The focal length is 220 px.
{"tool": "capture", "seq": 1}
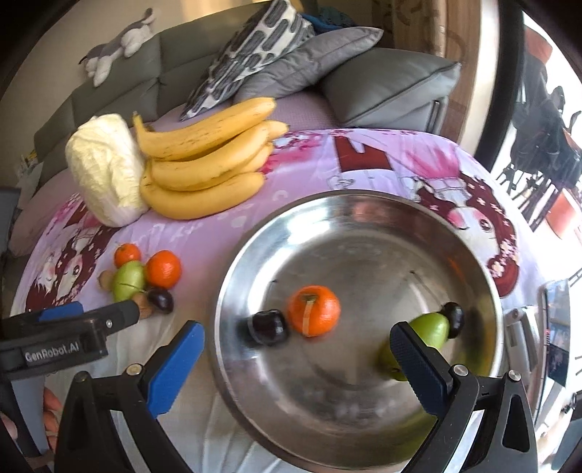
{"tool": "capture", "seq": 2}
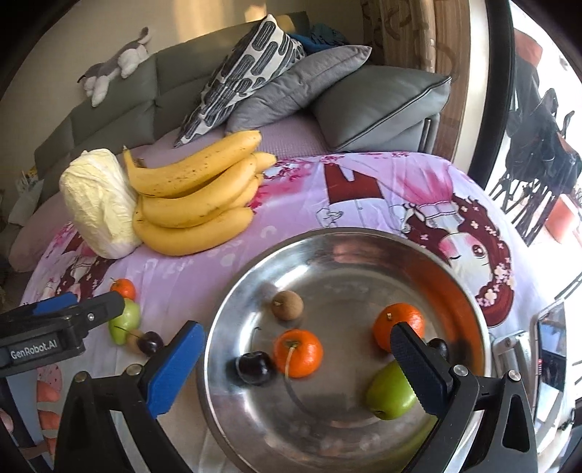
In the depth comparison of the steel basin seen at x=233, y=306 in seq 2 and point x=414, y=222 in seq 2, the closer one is the steel basin seen at x=233, y=306 in seq 2.
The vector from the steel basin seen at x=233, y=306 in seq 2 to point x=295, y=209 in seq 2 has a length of 16.1 cm.
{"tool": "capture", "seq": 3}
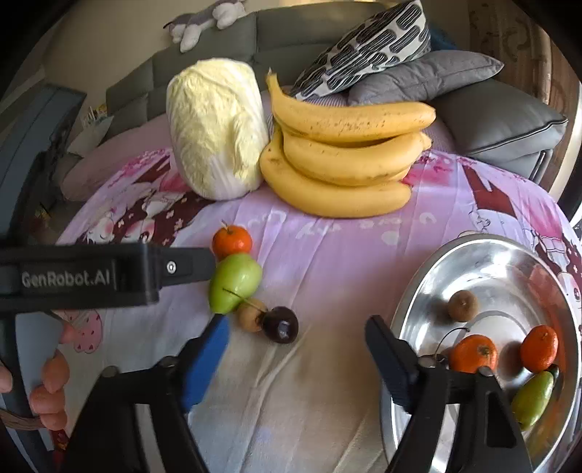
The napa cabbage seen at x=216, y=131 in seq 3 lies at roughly 17.2 cm from the camera.
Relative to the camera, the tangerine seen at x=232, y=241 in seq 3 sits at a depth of 19.3 cm.
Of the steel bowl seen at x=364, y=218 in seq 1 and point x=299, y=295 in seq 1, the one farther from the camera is the steel bowl seen at x=364, y=218 in seq 1.
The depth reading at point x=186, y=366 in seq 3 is 6.8 cm.
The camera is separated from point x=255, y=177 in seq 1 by 26.8 cm.
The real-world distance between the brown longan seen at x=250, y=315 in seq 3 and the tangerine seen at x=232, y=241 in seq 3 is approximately 7.0 cm.
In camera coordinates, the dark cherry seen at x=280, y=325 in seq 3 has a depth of 14.8 cm.
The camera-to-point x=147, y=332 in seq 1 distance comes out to 17.7 cm.
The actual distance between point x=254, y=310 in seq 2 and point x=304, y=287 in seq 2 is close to 5.3 cm.
